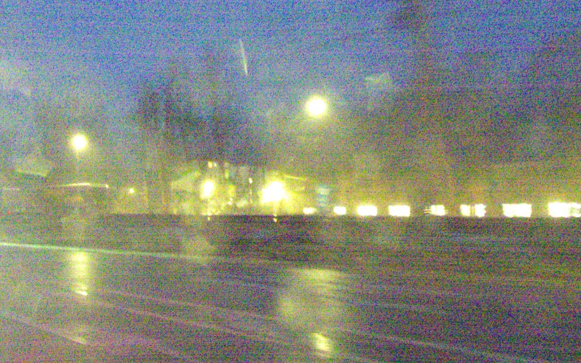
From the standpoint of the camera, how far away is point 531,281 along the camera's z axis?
9.35 meters

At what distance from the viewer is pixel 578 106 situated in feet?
128

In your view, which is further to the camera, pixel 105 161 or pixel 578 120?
pixel 105 161

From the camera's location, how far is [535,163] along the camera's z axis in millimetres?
60699

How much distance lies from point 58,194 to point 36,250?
4595cm

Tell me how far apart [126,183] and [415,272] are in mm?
72059

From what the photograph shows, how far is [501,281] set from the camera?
31.3 ft

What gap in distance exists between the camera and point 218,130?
183ft

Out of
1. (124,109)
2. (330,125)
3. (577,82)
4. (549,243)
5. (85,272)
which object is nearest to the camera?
(85,272)

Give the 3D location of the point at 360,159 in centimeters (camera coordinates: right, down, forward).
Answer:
(722, -225, 5023)

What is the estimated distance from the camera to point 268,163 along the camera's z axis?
62048 millimetres

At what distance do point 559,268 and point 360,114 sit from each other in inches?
1655

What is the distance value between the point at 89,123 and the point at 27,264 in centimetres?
6095

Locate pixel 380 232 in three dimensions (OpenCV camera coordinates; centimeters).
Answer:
(280, 157, 1504)

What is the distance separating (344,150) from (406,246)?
121ft

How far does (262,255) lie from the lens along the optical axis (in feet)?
41.2

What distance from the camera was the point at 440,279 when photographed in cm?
1007

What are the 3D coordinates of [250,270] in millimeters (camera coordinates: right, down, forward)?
(-939, 2034, 10734)

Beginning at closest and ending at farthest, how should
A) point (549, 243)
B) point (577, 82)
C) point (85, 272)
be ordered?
point (85, 272), point (549, 243), point (577, 82)

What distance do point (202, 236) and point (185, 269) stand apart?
193 inches

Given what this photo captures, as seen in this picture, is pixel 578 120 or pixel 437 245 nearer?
pixel 437 245

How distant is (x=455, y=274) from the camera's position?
10.1 m

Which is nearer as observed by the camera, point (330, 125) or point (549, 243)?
point (549, 243)
